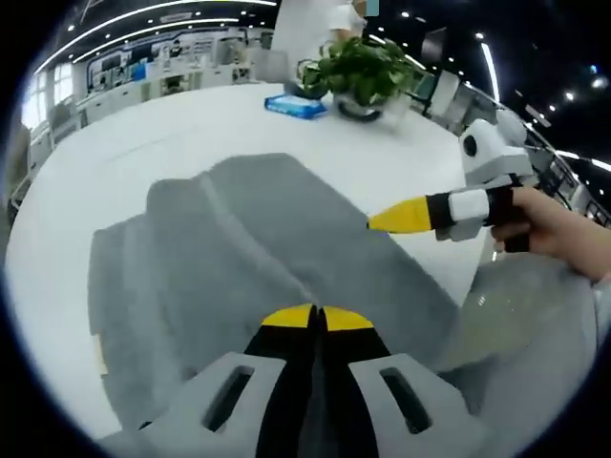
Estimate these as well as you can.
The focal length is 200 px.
Q1. Depth of the spot at pixel (206,268) from the viewer in mm? Roughly is fine. Return JSON.
A1. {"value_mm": 173}

Q2. Depth reading at the grey towel near (239,239) in mm? Roughly is fine. Return JSON.
A2. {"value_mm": 206}

Q3. Length of the straight line joining the grey towel near (239,239) and the potted plant near (358,68) in mm? Roughly is fine. Return JSON.
A3. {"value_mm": 577}

Q4. Give me the range from the camera to the blue packet near (294,105). (in mm) Roughly is fine. Return JSON.
A4. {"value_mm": 505}

Q5. Distance of the spot at pixel (229,217) from the lens in mm? Roughly is fine. Return JSON.
A5. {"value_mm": 223}

